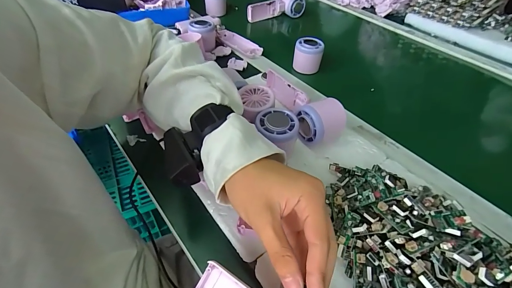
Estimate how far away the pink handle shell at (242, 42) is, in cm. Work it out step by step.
Edges: (217, 32), (261, 55)
Physical size ~ 11.3 cm
Size in pixels = sqrt((261 - 217)**2 + (55 - 32)**2) = 50 px
Focal length ~ 270 px
Distance = focal length * physical size / size in pixels = 270 * 11.3 / 50 = 61.0 cm
